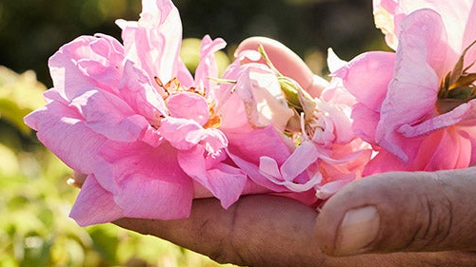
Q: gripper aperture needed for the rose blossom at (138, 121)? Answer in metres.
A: 0.063
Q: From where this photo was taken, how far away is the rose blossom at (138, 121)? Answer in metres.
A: 0.447
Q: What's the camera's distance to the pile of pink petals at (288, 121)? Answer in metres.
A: 0.469
